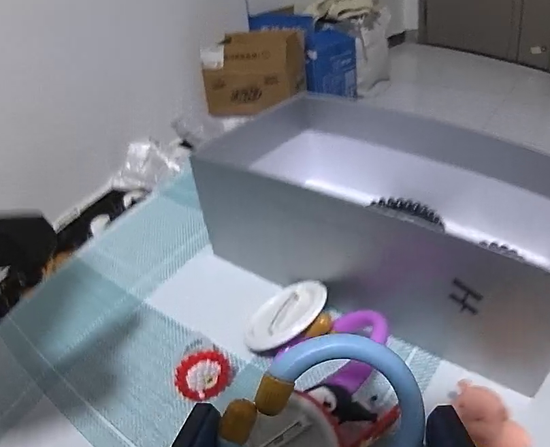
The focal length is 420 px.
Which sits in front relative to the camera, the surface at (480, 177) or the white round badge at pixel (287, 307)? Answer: The white round badge at pixel (287, 307).
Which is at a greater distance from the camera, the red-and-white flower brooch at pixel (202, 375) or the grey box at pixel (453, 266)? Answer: The red-and-white flower brooch.
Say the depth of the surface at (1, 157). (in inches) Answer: Roughly 32.5 in.
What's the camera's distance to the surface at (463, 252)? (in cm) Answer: Roughly 12.7 cm.
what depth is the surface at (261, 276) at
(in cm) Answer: Roughly 21.5 cm.
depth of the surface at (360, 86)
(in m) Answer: Roughly 1.512 m.
